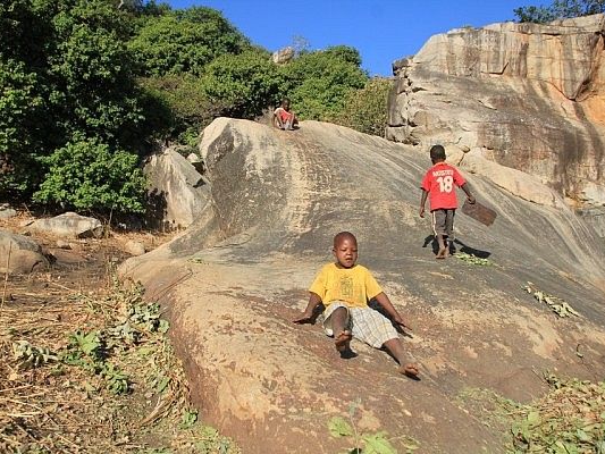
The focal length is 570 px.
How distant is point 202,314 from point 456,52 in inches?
499

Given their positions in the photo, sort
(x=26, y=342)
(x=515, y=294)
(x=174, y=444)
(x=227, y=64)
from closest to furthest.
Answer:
(x=174, y=444) → (x=26, y=342) → (x=515, y=294) → (x=227, y=64)

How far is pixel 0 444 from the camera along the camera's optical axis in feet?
10.0

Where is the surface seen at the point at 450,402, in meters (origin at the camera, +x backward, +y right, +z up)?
(-3.76, 0.98, -1.16)

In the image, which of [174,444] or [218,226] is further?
[218,226]

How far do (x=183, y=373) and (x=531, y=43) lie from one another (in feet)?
48.0

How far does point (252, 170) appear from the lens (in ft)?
27.3

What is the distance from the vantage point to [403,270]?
5.57 m

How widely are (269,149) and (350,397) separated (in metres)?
5.78

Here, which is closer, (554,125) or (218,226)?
(218,226)

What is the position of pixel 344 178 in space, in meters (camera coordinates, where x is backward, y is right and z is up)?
(-8.18, 0.60, 0.70)

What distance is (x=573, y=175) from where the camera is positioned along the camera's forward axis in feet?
48.3

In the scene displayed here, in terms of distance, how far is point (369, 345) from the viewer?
4159 mm

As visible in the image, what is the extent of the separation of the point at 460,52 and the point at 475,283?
1090 centimetres

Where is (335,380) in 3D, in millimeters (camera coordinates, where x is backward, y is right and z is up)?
(-3603, 209, -976)

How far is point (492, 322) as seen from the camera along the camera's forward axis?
4.85 meters

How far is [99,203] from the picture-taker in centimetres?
1398

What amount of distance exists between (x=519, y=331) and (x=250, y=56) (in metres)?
19.5

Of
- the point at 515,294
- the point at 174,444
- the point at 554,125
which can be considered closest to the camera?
the point at 174,444

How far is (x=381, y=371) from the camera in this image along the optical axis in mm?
3858

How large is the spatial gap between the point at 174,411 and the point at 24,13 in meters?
12.4

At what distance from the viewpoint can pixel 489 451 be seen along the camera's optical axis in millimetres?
3410

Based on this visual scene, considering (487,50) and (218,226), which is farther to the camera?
(487,50)
